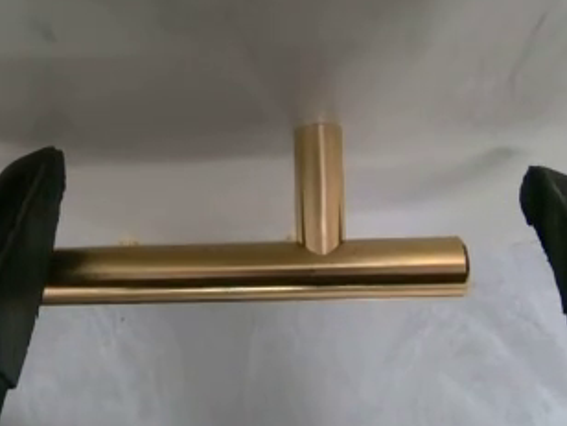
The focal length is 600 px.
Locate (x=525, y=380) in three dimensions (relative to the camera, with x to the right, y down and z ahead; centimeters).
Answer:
(20.5, 14.3, 52.7)

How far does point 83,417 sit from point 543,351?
402mm

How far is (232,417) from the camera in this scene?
0.524 m

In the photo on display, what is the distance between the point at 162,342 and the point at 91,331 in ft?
0.213

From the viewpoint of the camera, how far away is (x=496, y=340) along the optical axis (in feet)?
1.741

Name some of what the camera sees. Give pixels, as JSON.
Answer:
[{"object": "handle", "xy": [92, 272]}]

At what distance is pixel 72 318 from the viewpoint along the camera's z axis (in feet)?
1.738

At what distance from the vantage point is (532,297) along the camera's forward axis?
0.535 m

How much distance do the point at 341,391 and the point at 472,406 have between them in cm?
11.1

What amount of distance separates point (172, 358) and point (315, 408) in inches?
5.17

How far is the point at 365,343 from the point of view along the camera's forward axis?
0.530 m

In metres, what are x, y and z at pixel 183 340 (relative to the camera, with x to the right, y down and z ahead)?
(-0.089, 0.112, 0.529)

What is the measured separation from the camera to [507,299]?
534 millimetres

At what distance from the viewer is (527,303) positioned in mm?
534

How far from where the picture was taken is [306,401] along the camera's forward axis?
20.68 inches
